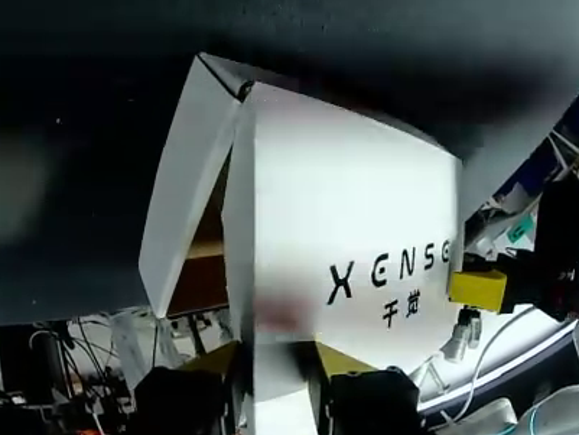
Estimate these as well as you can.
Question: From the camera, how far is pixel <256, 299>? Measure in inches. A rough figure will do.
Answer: 3 inches

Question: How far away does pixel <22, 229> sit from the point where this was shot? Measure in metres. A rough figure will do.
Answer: 0.11 metres

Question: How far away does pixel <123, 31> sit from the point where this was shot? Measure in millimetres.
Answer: 79 millimetres

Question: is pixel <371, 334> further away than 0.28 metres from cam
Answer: no

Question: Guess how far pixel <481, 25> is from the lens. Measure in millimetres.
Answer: 149 millimetres

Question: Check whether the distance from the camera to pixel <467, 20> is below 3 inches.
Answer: no

